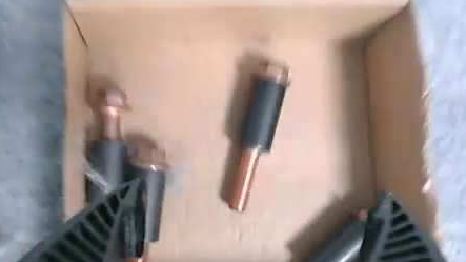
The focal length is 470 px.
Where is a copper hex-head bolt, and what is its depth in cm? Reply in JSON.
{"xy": [271, 79], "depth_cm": 24.2}
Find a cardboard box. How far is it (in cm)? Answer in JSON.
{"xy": [180, 51], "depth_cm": 25.8}
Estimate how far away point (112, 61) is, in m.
0.26
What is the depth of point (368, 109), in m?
0.26
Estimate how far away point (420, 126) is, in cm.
21.1
